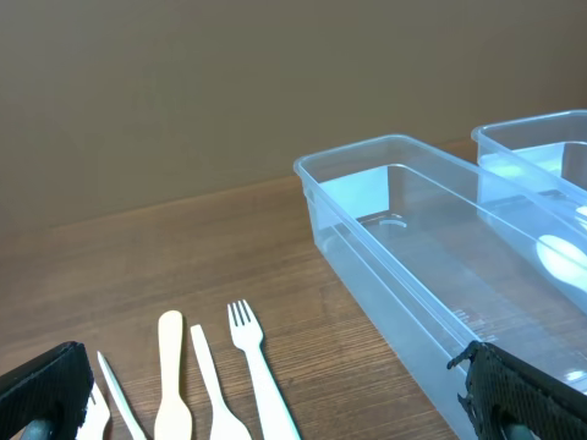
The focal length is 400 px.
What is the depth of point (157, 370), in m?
0.329
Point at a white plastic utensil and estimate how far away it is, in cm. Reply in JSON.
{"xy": [173, 419], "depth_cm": 28.4}
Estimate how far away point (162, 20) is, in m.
0.496
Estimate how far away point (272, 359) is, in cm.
32.1
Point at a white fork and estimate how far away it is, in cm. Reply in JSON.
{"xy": [275, 408], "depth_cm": 28.1}
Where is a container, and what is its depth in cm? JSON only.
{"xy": [460, 258], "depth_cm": 39.2}
